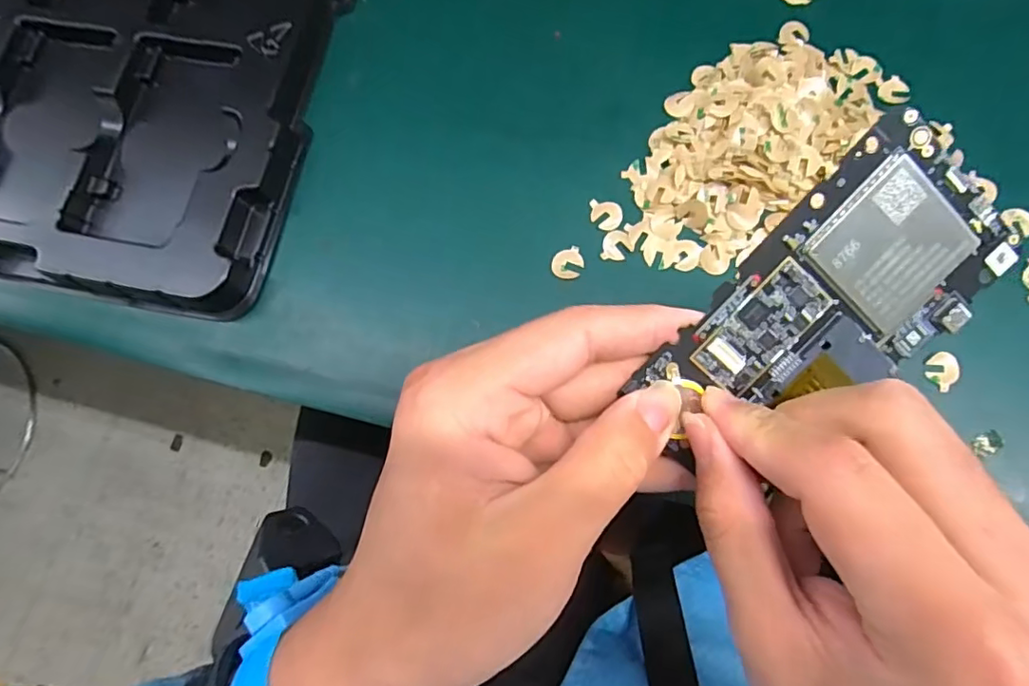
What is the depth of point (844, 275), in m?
0.177
